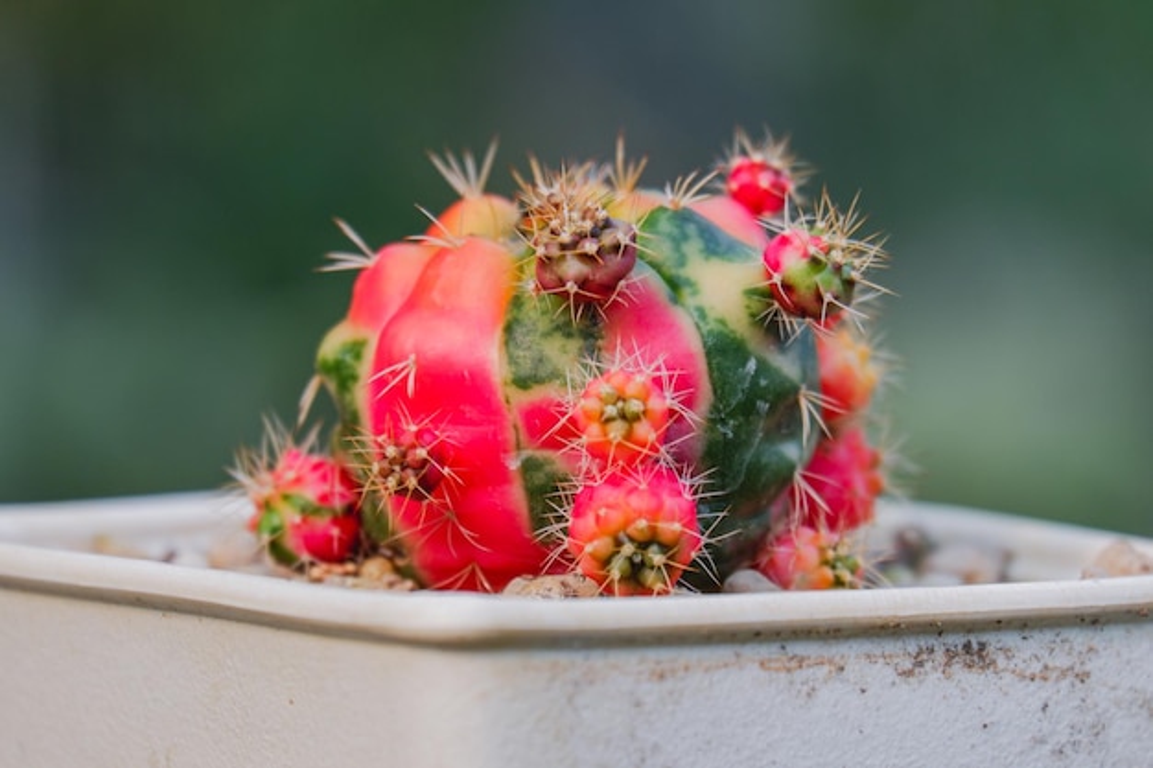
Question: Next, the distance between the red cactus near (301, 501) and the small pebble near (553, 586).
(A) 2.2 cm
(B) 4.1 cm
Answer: B

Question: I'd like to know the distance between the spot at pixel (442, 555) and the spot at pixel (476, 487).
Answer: 1.1 cm.

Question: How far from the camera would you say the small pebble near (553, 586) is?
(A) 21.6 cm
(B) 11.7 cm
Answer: A

